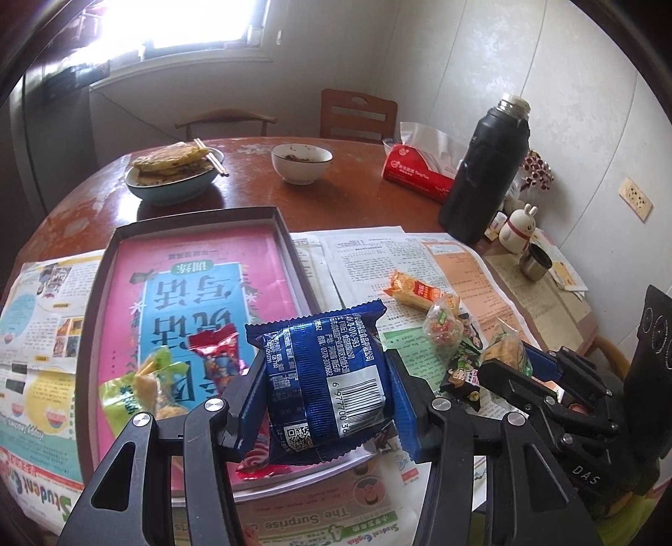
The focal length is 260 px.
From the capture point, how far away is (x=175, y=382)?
180 mm

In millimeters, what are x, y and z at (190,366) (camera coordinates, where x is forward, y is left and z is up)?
(193, 121, -68)

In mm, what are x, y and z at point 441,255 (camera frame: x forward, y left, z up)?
(384, -176, 52)

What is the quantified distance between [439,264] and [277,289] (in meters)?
0.245

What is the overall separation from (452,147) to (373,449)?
0.576m

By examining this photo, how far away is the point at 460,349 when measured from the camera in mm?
256

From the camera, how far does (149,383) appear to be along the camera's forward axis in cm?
14.8

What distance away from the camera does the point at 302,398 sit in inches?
3.84

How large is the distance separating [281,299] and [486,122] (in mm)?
416

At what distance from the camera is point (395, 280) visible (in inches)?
11.80

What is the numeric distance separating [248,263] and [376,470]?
0.820 feet

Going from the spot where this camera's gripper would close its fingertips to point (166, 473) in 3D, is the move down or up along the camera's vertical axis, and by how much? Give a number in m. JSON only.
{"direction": "down", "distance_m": 0.026}

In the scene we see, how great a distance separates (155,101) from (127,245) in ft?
3.628

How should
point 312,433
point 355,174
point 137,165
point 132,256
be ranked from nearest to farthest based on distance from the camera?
point 312,433 < point 132,256 < point 137,165 < point 355,174

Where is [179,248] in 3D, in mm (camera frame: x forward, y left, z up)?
(277, 186, 49)

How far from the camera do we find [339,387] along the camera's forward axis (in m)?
0.100

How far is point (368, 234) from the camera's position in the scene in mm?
385

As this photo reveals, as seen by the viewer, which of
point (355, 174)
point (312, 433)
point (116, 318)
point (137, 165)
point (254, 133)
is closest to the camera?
point (312, 433)

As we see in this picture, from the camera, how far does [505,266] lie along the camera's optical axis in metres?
0.427

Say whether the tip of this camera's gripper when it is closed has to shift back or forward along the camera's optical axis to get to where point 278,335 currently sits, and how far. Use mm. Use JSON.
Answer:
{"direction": "back", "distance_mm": 19}

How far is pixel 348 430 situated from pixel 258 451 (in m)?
0.096

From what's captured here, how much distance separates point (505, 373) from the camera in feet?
0.379

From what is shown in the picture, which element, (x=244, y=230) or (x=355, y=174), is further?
(x=355, y=174)

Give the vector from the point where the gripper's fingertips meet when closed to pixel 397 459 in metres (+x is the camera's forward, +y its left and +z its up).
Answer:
(0.052, -0.058, -0.113)

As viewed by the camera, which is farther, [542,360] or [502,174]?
[502,174]

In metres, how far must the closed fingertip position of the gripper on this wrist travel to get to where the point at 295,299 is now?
0.140

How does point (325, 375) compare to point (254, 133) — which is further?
point (254, 133)
